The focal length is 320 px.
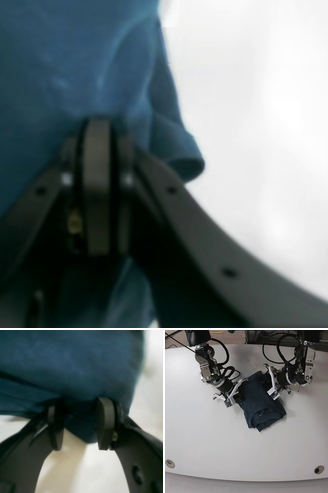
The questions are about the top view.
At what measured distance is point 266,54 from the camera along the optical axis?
5.82 inches

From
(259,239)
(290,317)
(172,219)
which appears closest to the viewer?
(290,317)

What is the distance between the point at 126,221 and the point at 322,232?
86 mm

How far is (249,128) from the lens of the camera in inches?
5.63

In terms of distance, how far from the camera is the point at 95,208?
0.090 m

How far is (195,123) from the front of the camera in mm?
143

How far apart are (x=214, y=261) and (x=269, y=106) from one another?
0.321ft

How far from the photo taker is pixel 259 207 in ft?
0.455

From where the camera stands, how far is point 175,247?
0.226 feet

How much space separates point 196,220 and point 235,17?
0.371ft

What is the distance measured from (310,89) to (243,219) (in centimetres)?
6.2

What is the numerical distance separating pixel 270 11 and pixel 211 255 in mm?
128

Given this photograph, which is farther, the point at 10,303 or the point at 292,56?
the point at 292,56

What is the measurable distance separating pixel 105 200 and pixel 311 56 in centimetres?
11.3

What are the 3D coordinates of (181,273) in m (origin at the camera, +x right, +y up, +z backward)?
(0.003, -0.023, -0.068)

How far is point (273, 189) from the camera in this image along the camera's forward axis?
14.0 centimetres

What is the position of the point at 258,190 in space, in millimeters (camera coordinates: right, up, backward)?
(38, -11, -140)

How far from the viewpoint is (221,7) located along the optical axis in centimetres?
15.2

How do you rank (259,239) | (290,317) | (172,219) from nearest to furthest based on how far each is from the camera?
(290,317) < (172,219) < (259,239)

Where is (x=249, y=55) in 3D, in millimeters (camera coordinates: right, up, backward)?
(37, 48, -148)

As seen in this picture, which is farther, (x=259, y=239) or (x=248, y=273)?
(x=259, y=239)

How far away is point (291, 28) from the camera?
0.490 ft

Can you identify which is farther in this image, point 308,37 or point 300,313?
point 308,37
